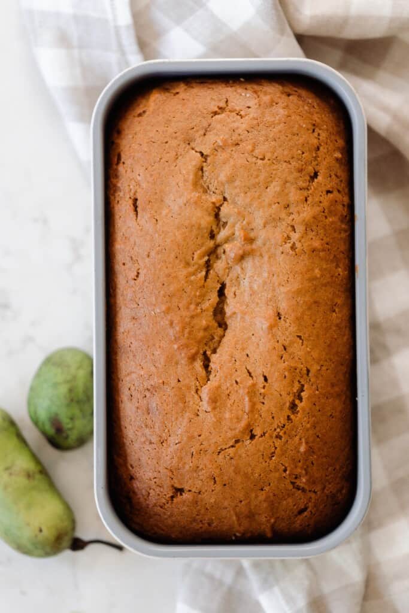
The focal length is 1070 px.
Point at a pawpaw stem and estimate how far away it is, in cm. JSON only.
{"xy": [84, 543], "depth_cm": 59.8}
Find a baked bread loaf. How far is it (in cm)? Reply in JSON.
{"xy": [232, 310], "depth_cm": 51.7}
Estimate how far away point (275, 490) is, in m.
0.518
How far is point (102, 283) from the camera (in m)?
0.521
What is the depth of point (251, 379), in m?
0.514
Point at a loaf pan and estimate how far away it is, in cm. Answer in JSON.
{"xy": [360, 301], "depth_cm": 51.6}
